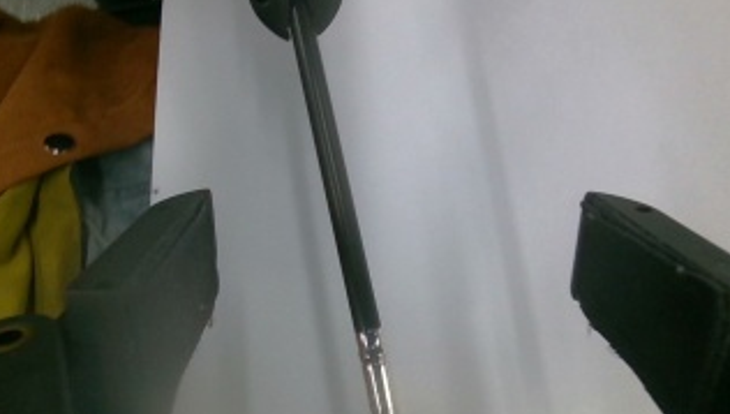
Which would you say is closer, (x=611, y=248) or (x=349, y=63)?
(x=611, y=248)

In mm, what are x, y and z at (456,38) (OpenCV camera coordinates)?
(36, -68, 199)

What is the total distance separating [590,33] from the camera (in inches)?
7.59

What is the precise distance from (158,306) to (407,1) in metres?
0.173

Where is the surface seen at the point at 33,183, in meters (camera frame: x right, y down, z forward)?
(-0.157, -0.011, 0.232)

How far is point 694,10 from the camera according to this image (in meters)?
0.190

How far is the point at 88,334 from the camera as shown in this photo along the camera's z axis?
6.3 centimetres

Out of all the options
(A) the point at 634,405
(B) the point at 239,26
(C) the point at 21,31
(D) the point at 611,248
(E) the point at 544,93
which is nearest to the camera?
(D) the point at 611,248

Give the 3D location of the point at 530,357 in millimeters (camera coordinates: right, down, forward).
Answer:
(56, 51, 175)

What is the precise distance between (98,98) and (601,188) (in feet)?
0.858

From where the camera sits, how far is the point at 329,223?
19.2cm

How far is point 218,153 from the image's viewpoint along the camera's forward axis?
0.668 feet

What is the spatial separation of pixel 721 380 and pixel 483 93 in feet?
0.471

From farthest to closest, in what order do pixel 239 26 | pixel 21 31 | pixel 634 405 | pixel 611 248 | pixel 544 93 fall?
pixel 21 31 → pixel 239 26 → pixel 544 93 → pixel 634 405 → pixel 611 248

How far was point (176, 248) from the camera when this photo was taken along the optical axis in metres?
0.078

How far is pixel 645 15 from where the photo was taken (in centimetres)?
19.2

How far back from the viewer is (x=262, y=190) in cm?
19.8

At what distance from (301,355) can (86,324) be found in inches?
5.07

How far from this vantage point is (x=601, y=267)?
0.089 m

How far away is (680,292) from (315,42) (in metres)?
0.088

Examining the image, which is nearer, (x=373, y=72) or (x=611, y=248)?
(x=611, y=248)

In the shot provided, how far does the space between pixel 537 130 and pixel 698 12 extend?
76 millimetres

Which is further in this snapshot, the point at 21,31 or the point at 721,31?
the point at 21,31
